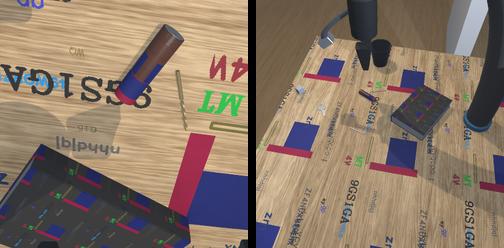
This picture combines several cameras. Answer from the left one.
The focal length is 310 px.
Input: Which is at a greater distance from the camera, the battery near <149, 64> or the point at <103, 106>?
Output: The point at <103, 106>
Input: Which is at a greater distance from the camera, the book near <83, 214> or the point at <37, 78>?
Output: The book near <83, 214>
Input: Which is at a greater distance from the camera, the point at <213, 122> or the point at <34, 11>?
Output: The point at <213, 122>
